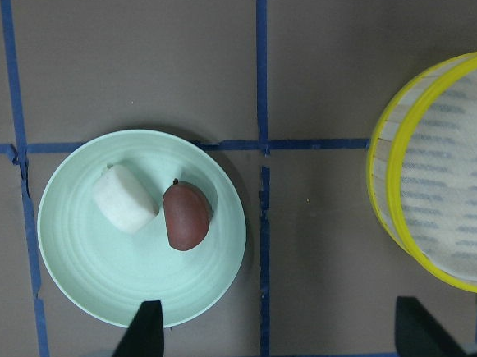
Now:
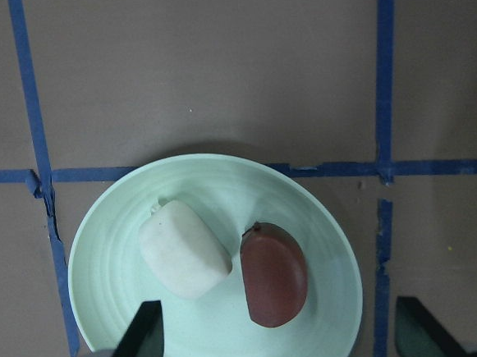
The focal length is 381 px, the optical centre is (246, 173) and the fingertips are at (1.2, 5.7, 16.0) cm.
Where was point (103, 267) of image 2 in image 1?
[63, 217]
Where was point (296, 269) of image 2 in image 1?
[201, 210]
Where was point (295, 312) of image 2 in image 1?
[200, 240]
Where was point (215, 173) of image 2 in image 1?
[148, 146]
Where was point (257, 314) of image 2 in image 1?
[174, 240]
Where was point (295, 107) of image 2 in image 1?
[203, 101]
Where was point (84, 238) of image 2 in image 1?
[51, 193]
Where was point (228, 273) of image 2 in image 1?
[155, 215]
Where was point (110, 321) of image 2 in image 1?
[67, 259]
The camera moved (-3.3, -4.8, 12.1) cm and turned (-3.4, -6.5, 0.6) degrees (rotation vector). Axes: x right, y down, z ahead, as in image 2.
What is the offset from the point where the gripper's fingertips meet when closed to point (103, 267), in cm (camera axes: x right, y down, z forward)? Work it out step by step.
Match in image 1: (63, 217)
Lens distortion: small
With the camera's turn undone = (63, 217) rotated by (3.4, 6.5, -0.6) degrees = (115, 194)
Disparity in y = 194 − 267 = -73 px
Pixels from centre = 194 − 173 = 21 px
Depth = (focal length × move down − pixels from centre × move ahead) ÷ disparity = (381 × (-4.8) − 21 × 12.1) ÷ (-73) = (-1828.8 − 254.1) ÷ (-73) = -2082.9 ÷ (-73) = 28.5 cm
Right of the camera = (x − centre x) × depth ÷ focal length = (103 − 246) × 28.5 ÷ 381 = -10.7 cm
Down from the camera = (y − centre y) × depth ÷ focal length = (267 − 173) × 28.5 ÷ 381 = 7.0 cm
From the fingertips = (right, down, depth) − fingertips = (-10.7, 7.0, 28.5) − (1.2, 5.7, 16.0) = (-11.9, 1.3, 12.5) cm
Between the fingers? no
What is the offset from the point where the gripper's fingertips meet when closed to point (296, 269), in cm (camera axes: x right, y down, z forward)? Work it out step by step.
Match in image 1: (201, 210)
Lens distortion: small
With the camera's turn undone = (201, 210) rotated by (3.4, 6.5, -0.6) degrees = (245, 187)
Disparity in y = 187 − 269 = -82 px
Pixels from centre = 187 − 173 = 14 px
Depth = (focal length × move down − pixels from centre × move ahead) ÷ disparity = (381 × (-4.8) − 14 × 12.1) ÷ (-82) = (-1828.8 − 169.4) ÷ (-82) = -1998.2 ÷ (-82) = 24.4 cm
Right of the camera = (x − centre x) × depth ÷ focal length = (296 − 246) × 24.4 ÷ 381 = 3.2 cm
Down from the camera = (y − centre y) × depth ÷ focal length = (269 − 173) × 24.4 ÷ 381 = 6.1 cm
From the fingertips = (right, down, depth) − fingertips = (3.2, 6.1, 24.4) − (1.2, 5.7, 16.0) = (2.0, 0.4, 8.4) cm
Between the fingers? no
